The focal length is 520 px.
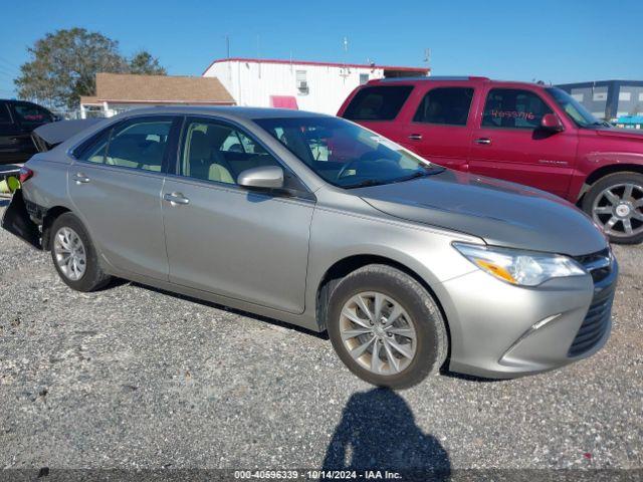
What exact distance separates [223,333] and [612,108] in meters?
58.6

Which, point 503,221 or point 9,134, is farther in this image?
point 9,134

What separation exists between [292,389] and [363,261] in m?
0.88

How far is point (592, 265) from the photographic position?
283 centimetres

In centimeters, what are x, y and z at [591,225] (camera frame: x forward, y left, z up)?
(323, -167, 10)

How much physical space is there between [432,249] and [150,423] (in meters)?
1.79

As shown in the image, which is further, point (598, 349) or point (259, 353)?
point (259, 353)

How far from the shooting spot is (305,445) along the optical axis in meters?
2.65

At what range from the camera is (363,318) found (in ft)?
10.1

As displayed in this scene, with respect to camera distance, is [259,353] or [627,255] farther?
[627,255]

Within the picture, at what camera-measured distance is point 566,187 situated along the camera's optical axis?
605cm

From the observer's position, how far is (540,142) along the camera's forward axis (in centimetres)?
611

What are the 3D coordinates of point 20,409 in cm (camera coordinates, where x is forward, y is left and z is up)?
(298, 172, -96)

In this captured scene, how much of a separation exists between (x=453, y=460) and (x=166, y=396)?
166cm

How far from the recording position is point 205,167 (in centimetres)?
369

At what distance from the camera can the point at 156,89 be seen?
41000 millimetres

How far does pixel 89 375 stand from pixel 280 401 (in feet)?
4.19

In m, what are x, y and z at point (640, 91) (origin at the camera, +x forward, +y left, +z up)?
(61.19, -37.45, 17.52)

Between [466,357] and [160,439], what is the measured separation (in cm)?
166

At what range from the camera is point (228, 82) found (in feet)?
137

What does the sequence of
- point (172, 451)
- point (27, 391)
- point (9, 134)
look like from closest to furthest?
point (172, 451) < point (27, 391) < point (9, 134)

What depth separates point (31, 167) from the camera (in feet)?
15.4

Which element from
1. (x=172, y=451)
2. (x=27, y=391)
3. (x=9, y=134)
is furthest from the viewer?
(x=9, y=134)
